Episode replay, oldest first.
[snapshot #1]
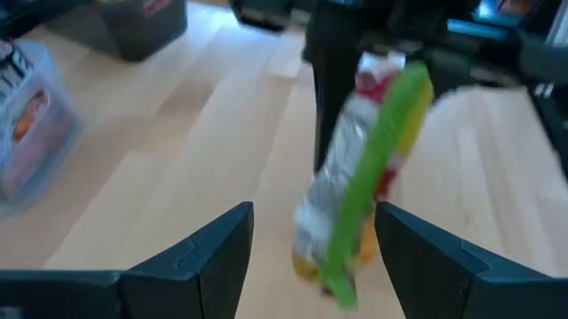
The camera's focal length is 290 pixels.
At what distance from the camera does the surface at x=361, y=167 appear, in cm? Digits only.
13.8
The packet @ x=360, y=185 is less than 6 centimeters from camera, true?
no
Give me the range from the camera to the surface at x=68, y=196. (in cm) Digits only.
26.1
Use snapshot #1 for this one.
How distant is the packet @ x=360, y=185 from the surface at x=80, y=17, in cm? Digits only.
39.8
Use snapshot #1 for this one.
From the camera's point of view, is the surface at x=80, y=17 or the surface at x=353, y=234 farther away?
surface at x=80, y=17
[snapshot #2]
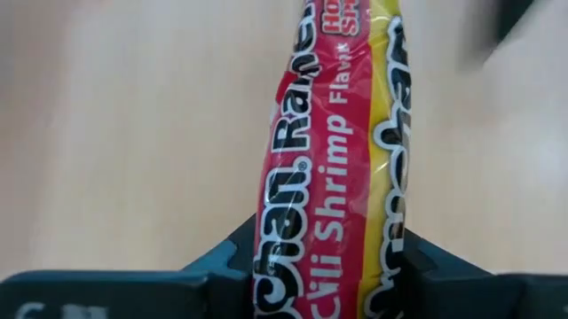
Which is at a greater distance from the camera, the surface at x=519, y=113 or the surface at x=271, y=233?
surface at x=519, y=113
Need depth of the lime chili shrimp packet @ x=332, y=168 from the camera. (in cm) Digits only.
6.3
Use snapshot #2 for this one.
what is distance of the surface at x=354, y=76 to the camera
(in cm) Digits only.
6.8
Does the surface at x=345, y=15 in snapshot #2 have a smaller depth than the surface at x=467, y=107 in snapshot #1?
yes
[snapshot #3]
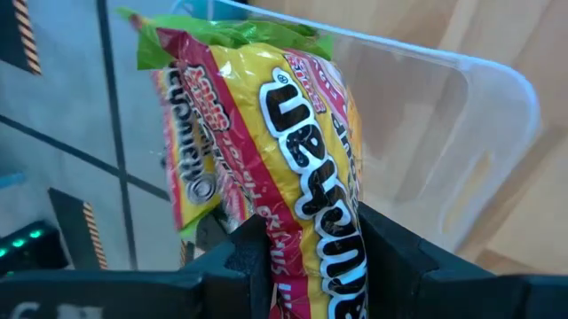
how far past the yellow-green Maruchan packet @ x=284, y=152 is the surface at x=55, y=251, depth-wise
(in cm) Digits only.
237.3
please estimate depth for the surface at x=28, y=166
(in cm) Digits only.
219.5
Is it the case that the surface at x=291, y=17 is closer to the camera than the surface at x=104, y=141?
yes
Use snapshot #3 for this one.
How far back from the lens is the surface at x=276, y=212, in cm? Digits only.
7.0
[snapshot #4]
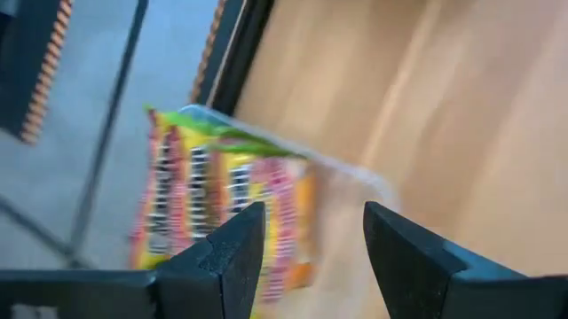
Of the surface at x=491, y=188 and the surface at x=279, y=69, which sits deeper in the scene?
surface at x=279, y=69
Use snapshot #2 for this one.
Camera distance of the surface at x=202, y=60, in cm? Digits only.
18.7
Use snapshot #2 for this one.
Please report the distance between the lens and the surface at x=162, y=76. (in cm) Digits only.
18.4
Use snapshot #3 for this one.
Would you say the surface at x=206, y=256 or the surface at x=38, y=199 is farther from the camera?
surface at x=38, y=199
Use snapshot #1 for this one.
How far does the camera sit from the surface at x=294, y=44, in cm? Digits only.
43.9
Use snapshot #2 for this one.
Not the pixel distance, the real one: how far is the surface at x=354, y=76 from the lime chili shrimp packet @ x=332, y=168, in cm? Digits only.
2.3
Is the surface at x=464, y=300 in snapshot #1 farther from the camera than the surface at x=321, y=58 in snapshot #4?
no
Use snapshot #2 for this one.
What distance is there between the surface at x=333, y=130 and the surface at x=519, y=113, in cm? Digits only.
18.8
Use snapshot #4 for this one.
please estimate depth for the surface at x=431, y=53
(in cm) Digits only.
24.7
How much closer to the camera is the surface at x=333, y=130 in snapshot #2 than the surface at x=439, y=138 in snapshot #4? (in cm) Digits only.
18.0
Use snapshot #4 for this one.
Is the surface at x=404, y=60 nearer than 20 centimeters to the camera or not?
no
